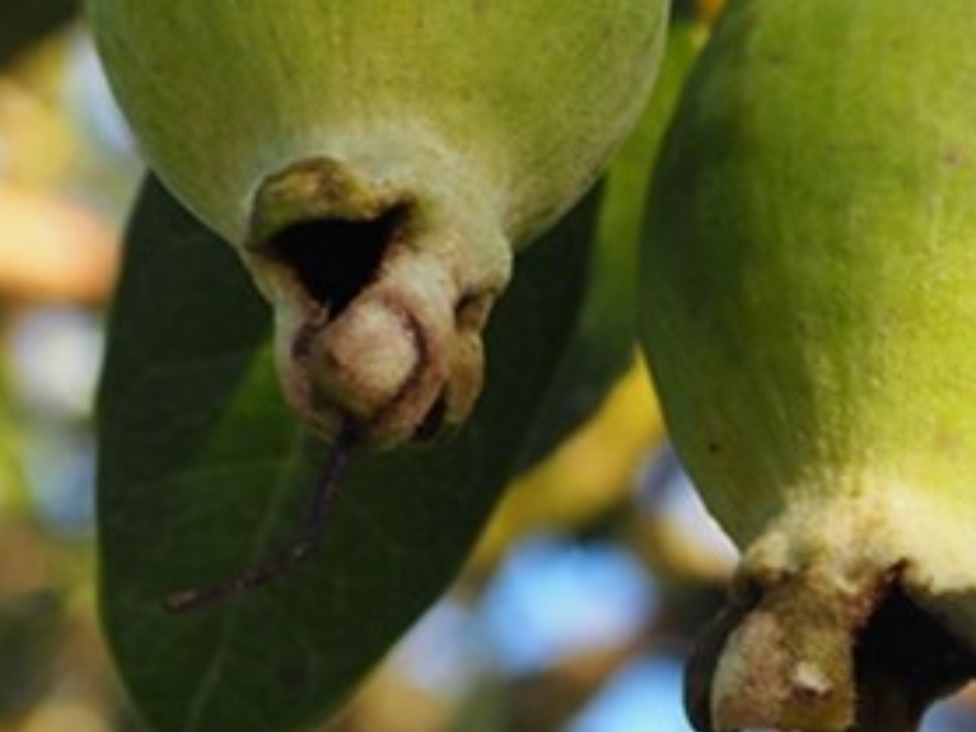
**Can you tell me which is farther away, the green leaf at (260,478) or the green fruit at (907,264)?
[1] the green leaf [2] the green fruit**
[1]

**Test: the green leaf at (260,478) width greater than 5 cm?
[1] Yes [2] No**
[2]

